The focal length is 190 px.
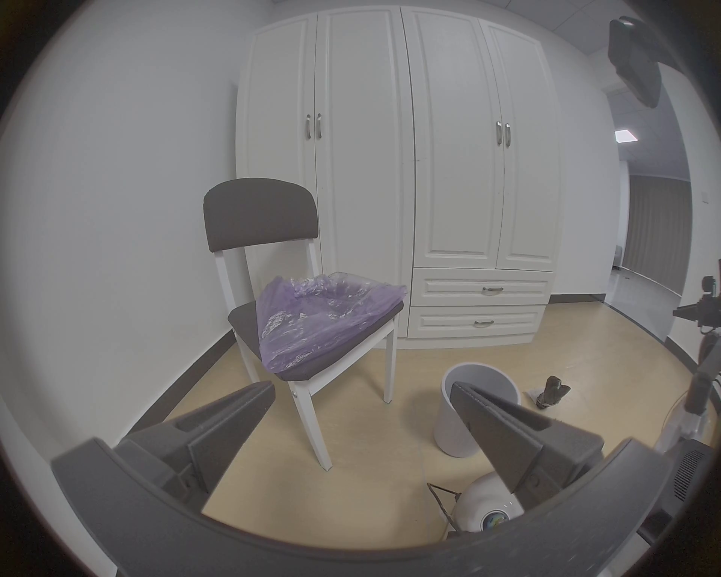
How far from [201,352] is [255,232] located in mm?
729

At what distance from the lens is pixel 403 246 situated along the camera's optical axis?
796mm

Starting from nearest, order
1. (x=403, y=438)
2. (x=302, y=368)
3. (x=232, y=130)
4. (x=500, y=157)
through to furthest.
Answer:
(x=302, y=368), (x=403, y=438), (x=500, y=157), (x=232, y=130)

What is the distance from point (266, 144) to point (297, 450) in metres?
1.187

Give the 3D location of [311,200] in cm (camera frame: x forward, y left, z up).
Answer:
(66.6, 17.9, 32.7)

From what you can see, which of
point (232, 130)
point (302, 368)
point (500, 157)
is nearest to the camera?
point (302, 368)

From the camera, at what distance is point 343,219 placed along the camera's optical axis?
778mm

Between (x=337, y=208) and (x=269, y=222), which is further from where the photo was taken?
(x=337, y=208)

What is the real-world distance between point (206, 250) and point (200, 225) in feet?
0.424

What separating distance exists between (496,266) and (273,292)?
2.973 ft

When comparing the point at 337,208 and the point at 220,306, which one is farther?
the point at 220,306

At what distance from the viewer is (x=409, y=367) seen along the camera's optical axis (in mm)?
867

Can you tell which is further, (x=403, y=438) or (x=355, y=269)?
(x=355, y=269)

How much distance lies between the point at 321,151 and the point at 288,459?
1.117m

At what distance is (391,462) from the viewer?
1.524 feet

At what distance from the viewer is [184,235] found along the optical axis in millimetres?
676

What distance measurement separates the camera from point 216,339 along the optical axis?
35.15 inches

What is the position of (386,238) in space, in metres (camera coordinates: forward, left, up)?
(0.792, -0.107, 0.212)

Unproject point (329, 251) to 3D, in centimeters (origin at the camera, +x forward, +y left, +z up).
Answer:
(83.4, 13.6, 16.3)

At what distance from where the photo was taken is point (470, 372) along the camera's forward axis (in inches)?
21.21

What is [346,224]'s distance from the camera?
78.4 cm

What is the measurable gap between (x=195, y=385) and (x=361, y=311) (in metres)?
0.942

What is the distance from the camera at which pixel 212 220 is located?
42.0 centimetres
